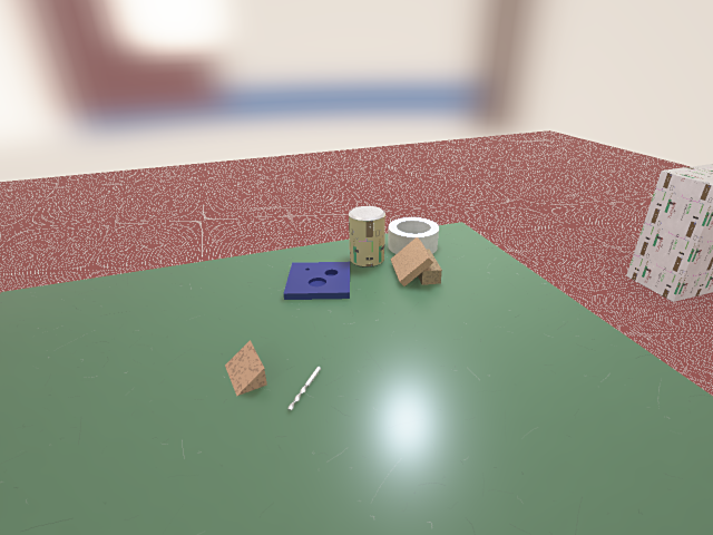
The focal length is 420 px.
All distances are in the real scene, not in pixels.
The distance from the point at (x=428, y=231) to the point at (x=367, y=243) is 15.4 centimetres.
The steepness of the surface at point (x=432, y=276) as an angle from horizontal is 89°.
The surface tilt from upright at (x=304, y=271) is 89°.
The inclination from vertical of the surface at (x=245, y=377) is 54°.
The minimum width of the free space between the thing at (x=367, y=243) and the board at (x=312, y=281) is 1.0 centimetres.
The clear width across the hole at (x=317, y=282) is 3.4 centimetres.
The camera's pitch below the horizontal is 29°.
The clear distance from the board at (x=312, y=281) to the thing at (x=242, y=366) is 15.5 centimetres.
